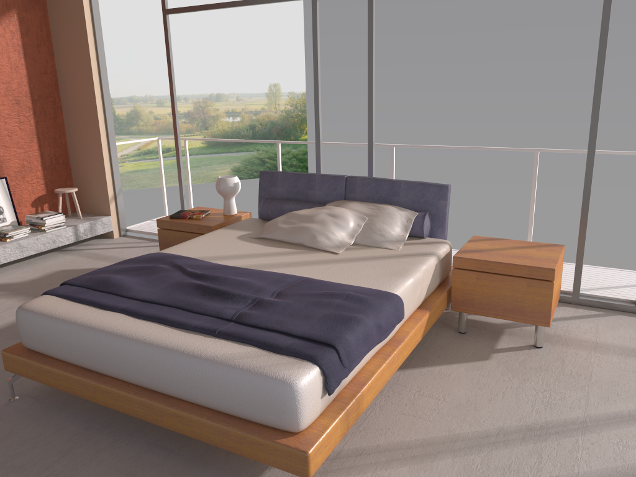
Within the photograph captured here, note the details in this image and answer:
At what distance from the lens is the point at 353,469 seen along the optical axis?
8.17 feet

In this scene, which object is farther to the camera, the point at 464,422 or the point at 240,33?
the point at 240,33

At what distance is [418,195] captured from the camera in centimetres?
415

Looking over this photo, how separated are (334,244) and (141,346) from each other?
1658 mm

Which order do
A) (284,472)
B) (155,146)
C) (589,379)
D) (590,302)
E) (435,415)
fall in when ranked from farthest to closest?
1. (155,146)
2. (590,302)
3. (589,379)
4. (435,415)
5. (284,472)

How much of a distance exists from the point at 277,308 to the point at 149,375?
26.5 inches

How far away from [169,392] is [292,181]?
2.50 m

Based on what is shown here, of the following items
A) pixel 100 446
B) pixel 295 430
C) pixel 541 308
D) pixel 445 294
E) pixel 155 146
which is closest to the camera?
pixel 295 430

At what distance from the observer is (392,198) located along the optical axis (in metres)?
4.24

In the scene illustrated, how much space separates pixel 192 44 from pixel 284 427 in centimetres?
2218

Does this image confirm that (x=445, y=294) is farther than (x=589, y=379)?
Yes

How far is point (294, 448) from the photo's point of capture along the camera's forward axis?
2.16 metres

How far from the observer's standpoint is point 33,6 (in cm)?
587

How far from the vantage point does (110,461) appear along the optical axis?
2582 millimetres

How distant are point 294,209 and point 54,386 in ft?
7.29

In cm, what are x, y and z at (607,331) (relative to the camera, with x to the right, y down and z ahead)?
(198, 64, 376)

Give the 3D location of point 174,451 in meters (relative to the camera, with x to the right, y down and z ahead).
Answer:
(-0.69, 1.02, 2.65)

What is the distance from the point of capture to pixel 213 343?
8.15ft

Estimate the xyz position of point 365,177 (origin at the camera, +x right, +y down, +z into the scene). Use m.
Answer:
(0.37, -0.48, 4.34)

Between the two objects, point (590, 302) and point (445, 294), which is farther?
point (590, 302)

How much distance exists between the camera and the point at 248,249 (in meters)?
3.88

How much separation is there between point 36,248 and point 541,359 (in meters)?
4.79

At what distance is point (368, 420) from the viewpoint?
285cm
